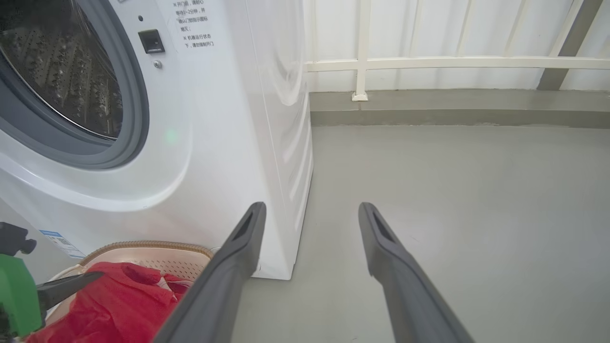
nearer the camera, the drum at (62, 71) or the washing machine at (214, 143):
The washing machine.
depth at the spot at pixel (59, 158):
14 inches.
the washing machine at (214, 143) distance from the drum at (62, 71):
18 inches.
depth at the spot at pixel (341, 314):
16 inches.
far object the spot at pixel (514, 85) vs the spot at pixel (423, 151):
The spot at pixel (514, 85).
